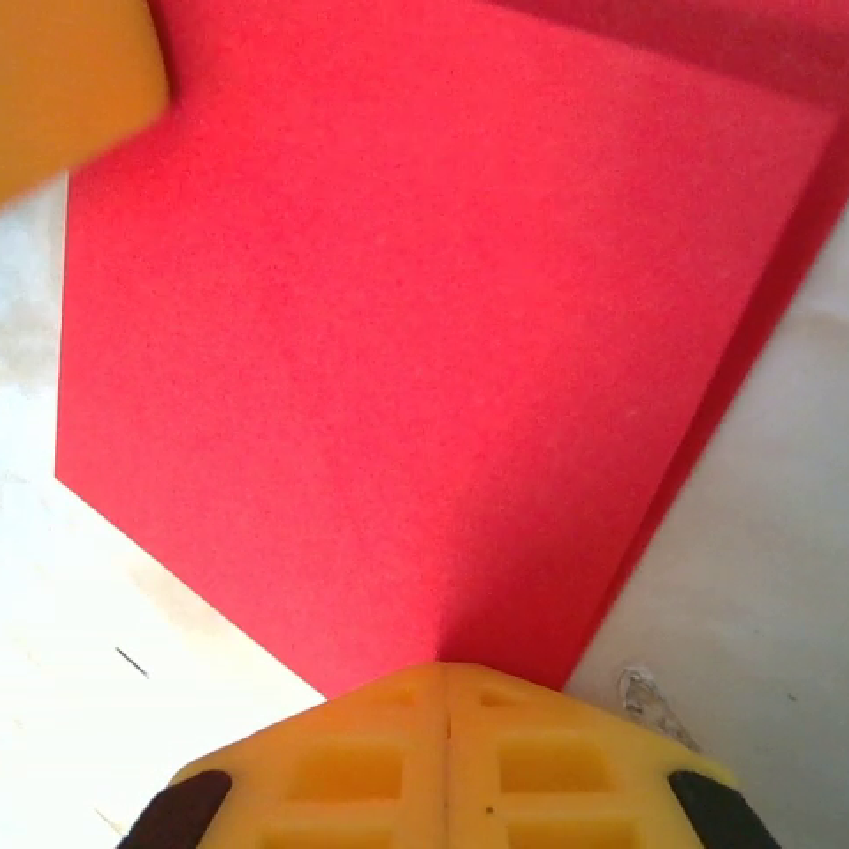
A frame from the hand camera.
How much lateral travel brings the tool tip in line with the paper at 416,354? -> Left 0.4 cm
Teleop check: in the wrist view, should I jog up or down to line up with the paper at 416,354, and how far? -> Up 4.7 cm
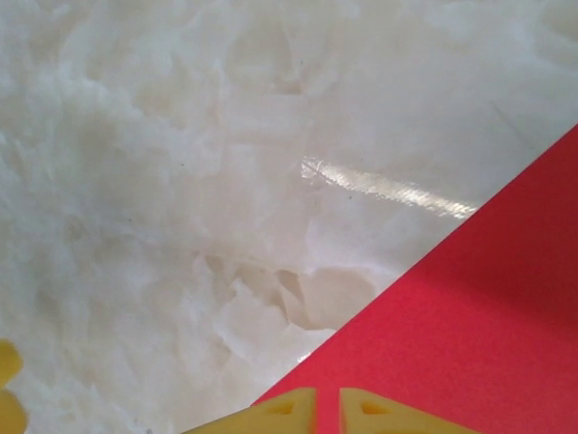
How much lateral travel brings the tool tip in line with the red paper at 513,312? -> Right 5.5 cm
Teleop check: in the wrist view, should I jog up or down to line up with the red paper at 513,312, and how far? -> Up 0.4 cm
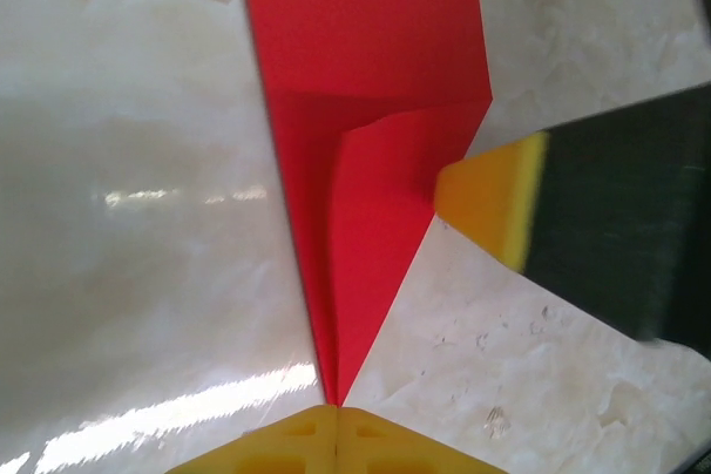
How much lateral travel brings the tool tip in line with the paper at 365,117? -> Right 0.9 cm
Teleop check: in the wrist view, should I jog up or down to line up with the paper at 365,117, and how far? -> Up 4.8 cm
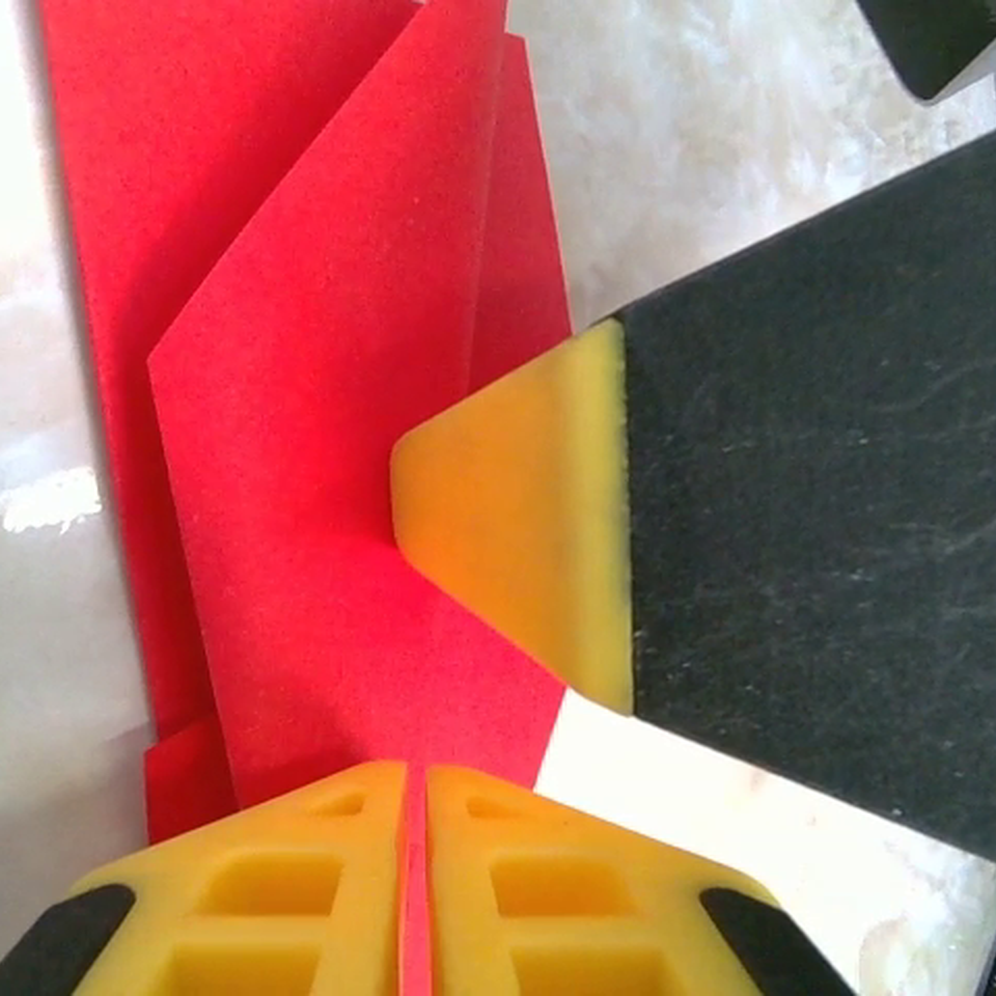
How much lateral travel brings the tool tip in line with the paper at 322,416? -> Left 1.3 cm
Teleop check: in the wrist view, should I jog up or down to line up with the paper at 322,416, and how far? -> Up 3.5 cm
